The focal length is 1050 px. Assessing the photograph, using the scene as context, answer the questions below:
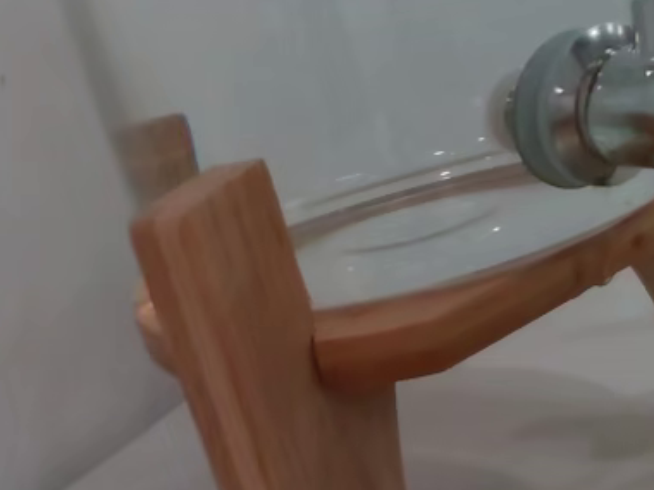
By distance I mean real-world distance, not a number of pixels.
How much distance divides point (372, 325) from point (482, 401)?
18.5cm

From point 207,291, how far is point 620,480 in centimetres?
17.9

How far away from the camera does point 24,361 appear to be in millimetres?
414

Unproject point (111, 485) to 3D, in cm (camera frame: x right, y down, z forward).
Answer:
(-8.6, 9.6, 41.4)

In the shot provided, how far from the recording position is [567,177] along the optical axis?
220mm

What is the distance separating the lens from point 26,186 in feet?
1.36

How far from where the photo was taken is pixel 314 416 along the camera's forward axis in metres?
0.23

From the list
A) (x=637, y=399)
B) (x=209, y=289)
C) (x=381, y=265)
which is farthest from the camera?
(x=637, y=399)

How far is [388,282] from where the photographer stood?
242mm

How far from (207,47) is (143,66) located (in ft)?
0.06

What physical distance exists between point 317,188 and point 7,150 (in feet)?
0.65

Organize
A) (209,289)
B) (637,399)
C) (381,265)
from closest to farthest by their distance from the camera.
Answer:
1. (209,289)
2. (381,265)
3. (637,399)

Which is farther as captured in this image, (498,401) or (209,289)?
(498,401)

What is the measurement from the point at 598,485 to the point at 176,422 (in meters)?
0.19

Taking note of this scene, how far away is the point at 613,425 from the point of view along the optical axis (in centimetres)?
35.8

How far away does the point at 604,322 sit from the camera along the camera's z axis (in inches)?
16.99

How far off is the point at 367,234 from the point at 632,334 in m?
0.18

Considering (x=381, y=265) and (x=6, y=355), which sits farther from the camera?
(x=6, y=355)

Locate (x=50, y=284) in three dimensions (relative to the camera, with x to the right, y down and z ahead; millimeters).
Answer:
(-113, 16, 423)

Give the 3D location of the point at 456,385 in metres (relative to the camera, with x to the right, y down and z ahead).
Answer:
(0.051, 0.055, 0.415)

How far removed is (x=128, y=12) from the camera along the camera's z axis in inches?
9.27

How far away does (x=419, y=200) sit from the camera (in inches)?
10.87

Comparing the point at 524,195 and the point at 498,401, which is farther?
the point at 498,401
